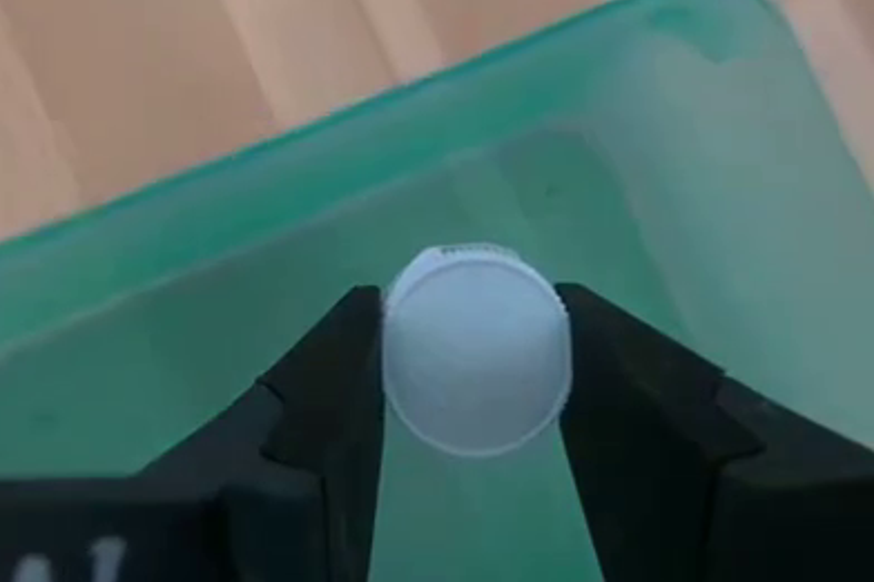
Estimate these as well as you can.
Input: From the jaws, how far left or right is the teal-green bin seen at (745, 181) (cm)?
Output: Right: 8.1 cm.
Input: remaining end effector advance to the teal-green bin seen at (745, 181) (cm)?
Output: 8.9 cm.
